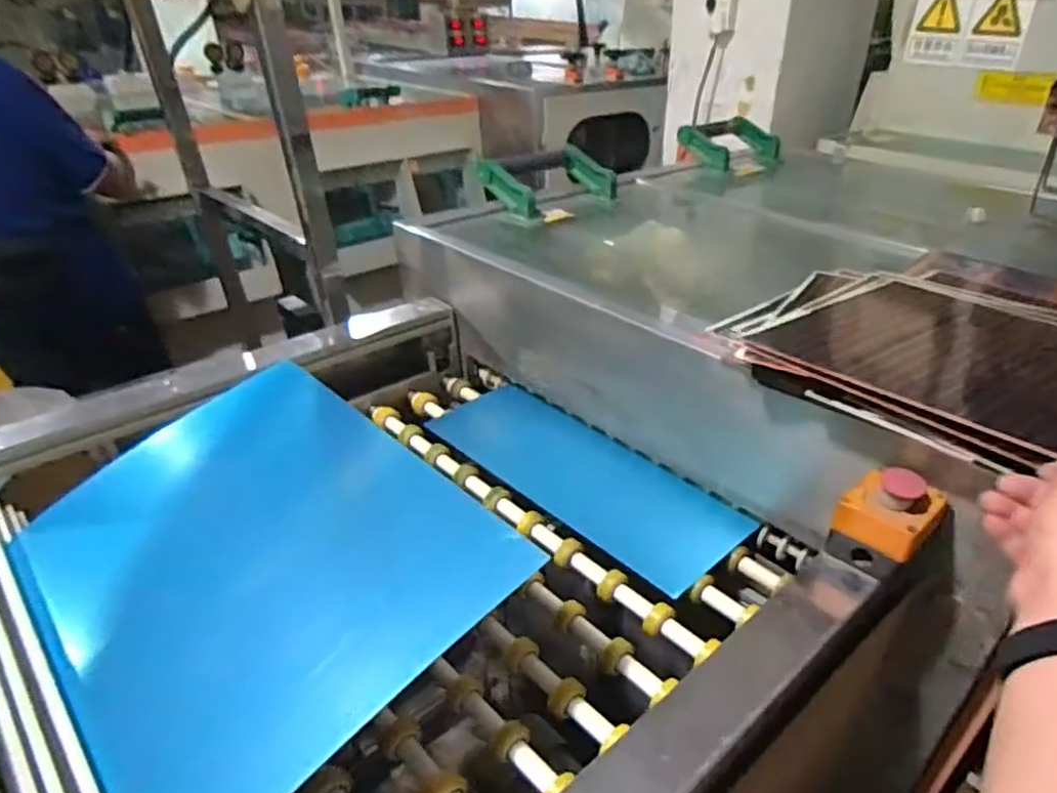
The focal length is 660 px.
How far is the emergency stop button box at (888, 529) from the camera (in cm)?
59.8
